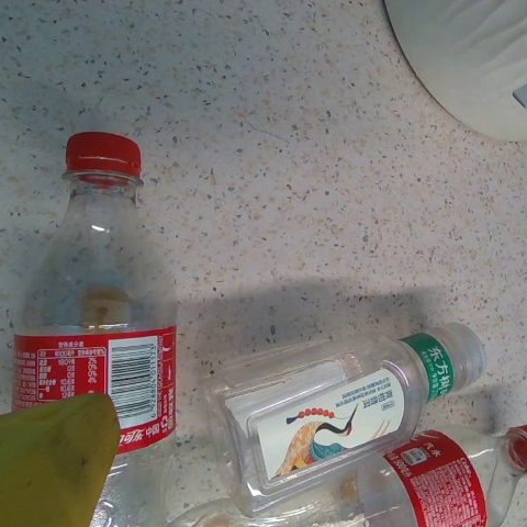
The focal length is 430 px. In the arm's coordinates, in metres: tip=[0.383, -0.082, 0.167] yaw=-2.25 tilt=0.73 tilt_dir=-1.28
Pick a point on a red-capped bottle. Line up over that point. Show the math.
Red-capped bottle: pixel (100, 318)
Where the gripper would land: (199, 354)
Error right in the image ≈ -0.048 m
Error up in the image ≈ 0.020 m
Image right, in the arm's axes = (cos(yaw), sin(yaw)) = (cos(-2.25), sin(-2.25)) = (-0.628, -0.778)
Image up, in the arm's axes = (-sin(yaw), cos(yaw)) = (0.778, -0.628)
Move = error right * image right + error up * image up = -0.048 * (-0.628, -0.778) + 0.020 * (0.778, -0.628) = (0.046, 0.025) m
New position = tip + move = (0.383, -0.082) + (0.046, 0.025) = (0.429, -0.057) m
Length of the move = sqrt(0.046^2 + 0.025^2) = 0.052 m
Lined up before the move (within 0.02 m)? 0.052 >= 0.02, so no
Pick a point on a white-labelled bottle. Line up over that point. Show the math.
White-labelled bottle: pixel (337, 415)
Where the gripper would land: (199, 354)
Error right in the image ≈ 0.054 m
Error up in the image ≈ -0.025 m
Image right, in the arm's axes = (cos(yaw), sin(yaw)) = (cos(-2.25), sin(-2.25)) = (-0.628, -0.778)
Image up, in the arm's axes = (-sin(yaw), cos(yaw)) = (0.778, -0.628)
Move = error right * image right + error up * image up = 0.054 * (-0.628, -0.778) + (-0.025) * (0.778, -0.628) = (-0.053, -0.026) m
New position = tip + move = (0.383, -0.082) + (-0.053, -0.026) = (0.330, -0.108) m
Length of the move = sqrt((-0.053)^2 + (-0.026)^2) = 0.059 m
Lined up before the move (within 0.02 m)? 0.059 >= 0.02, so no
